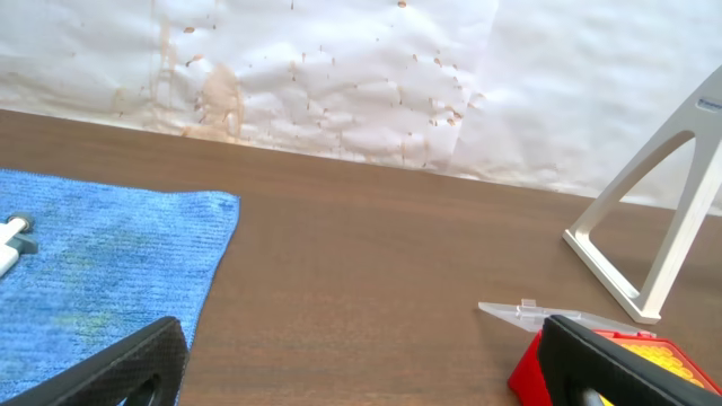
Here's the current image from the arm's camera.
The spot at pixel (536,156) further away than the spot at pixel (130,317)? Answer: yes
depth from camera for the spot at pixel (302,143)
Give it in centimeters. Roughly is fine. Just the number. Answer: 61
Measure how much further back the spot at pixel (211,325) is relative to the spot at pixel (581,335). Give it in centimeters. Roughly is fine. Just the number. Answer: 21
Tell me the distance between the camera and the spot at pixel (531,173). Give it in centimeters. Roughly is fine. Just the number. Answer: 68
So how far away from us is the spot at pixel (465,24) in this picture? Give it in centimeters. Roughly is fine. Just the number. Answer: 55
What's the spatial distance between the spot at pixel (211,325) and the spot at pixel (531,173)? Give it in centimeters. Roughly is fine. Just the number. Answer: 61
